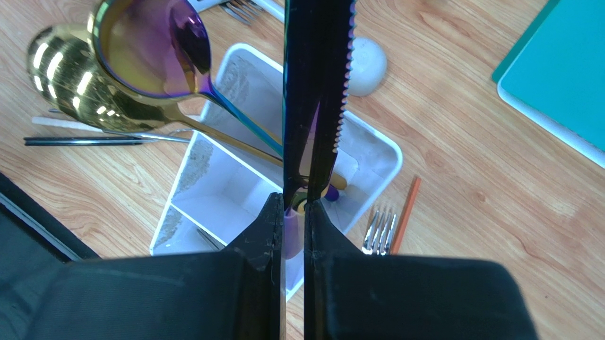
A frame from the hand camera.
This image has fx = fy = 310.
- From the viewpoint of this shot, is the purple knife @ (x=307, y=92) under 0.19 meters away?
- yes
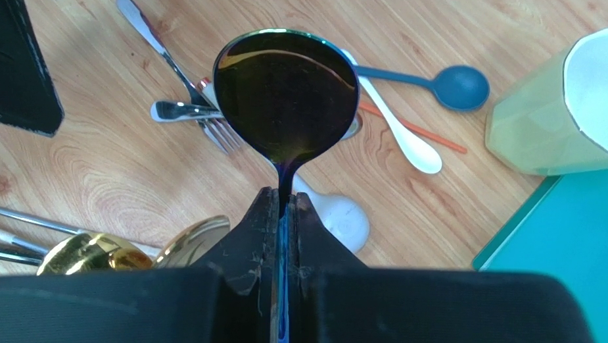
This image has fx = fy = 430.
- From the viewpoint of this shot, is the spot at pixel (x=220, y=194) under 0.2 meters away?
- no
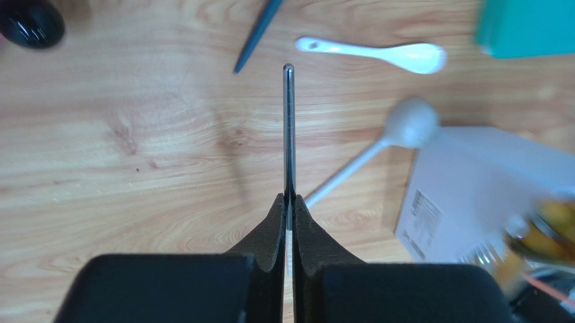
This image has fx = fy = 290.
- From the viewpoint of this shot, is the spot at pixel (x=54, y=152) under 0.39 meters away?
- yes
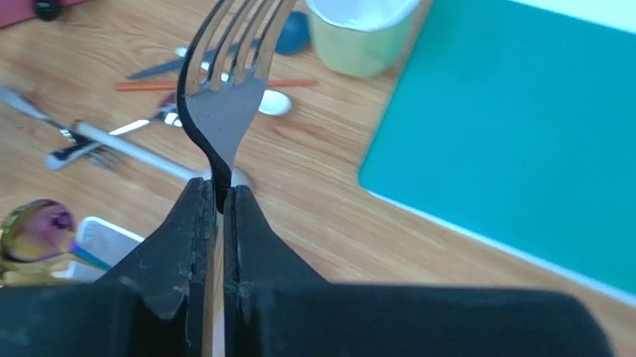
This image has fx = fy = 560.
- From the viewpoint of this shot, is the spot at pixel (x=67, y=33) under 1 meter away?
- yes
